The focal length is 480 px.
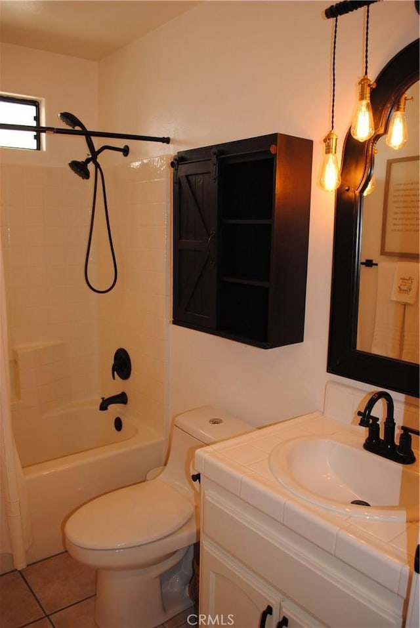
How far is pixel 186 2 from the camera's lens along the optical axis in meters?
2.09

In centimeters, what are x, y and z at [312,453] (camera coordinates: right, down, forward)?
(32, 44, 151)

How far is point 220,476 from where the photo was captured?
1370mm

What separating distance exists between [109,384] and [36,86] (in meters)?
1.81

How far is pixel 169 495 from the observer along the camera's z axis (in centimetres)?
200

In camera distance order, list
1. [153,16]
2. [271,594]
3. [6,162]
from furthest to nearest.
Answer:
[6,162] → [153,16] → [271,594]

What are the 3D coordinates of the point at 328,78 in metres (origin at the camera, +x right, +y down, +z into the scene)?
(0.40, -0.80, 1.63)

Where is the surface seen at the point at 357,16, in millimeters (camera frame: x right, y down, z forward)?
(464, -934, 1512)

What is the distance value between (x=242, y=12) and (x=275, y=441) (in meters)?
1.64

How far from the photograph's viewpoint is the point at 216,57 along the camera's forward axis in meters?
2.05

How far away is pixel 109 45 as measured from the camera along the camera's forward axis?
261cm

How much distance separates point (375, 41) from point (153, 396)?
75.8 inches

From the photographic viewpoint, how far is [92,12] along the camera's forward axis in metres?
2.19

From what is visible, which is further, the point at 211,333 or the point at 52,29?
the point at 52,29

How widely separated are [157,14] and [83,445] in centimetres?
237

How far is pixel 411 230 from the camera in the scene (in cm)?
140

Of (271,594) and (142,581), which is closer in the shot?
(271,594)

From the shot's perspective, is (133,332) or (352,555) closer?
(352,555)

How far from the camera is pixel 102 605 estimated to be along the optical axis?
1.90 metres

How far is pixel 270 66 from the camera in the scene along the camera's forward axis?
71.8 inches

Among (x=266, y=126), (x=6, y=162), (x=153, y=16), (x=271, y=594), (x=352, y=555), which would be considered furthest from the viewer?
(x=6, y=162)

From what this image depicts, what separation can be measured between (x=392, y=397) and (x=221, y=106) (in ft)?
4.52

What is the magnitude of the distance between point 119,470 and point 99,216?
152 centimetres
